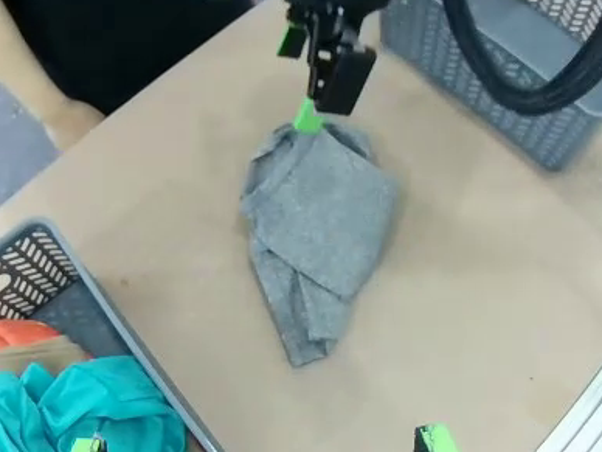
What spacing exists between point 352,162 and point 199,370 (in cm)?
25.6

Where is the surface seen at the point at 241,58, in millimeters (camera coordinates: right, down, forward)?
(-71, -207, 667)

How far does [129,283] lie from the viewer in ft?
1.834

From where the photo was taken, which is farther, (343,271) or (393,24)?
(393,24)

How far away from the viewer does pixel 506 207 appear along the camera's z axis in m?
0.583

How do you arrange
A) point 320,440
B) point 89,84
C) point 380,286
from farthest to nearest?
point 89,84
point 380,286
point 320,440

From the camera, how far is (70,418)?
0.358 meters

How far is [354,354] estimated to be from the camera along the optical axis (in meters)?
0.525

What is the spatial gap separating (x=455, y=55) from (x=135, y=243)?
0.401 meters

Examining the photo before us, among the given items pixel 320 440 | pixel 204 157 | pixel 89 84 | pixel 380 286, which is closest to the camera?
pixel 320 440

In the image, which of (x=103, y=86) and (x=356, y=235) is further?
(x=103, y=86)

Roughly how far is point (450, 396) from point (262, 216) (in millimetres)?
253

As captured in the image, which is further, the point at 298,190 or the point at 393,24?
the point at 393,24

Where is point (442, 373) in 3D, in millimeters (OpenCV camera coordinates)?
(138, 140, 516)

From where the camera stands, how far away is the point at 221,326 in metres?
0.539

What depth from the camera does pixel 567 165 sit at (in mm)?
600

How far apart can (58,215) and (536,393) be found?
0.544 m

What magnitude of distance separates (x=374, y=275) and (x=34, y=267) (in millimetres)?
335

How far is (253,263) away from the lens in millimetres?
564

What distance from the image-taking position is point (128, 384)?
0.396 meters

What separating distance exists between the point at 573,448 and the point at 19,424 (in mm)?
622

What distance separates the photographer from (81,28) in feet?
2.035

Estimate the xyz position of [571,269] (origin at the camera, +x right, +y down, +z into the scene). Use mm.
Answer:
(291, 43, 553)
